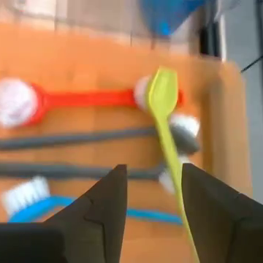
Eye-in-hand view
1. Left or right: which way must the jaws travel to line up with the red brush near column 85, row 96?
Left.
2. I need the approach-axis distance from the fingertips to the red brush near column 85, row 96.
About 13.8cm.
